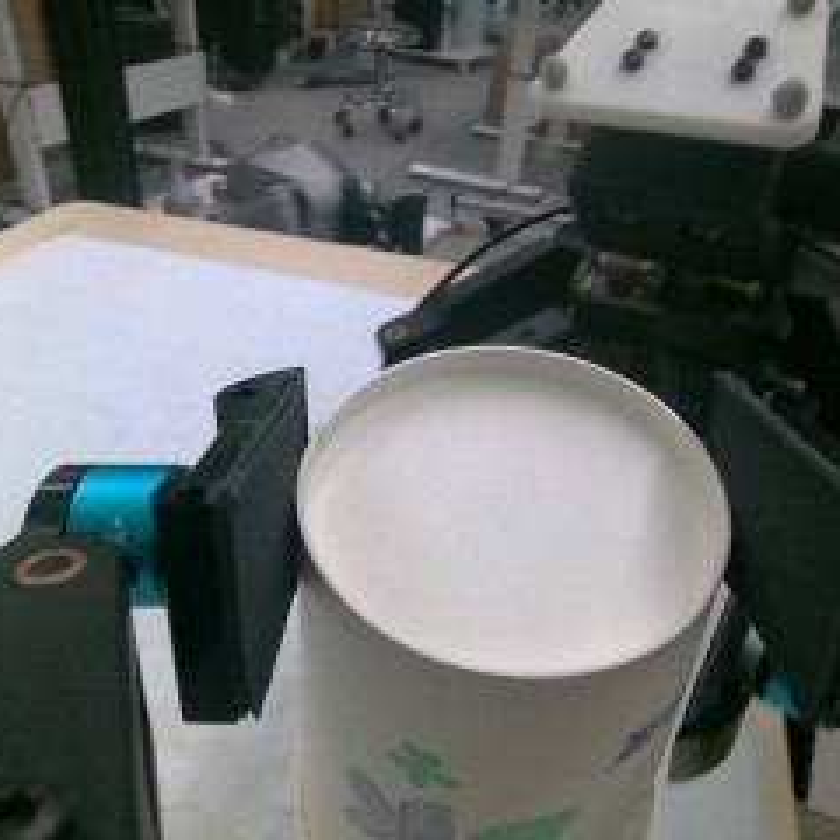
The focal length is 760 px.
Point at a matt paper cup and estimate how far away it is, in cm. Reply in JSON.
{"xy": [512, 498], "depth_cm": 9.1}
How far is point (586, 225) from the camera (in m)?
0.172
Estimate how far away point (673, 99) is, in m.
0.135
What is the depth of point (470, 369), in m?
0.106
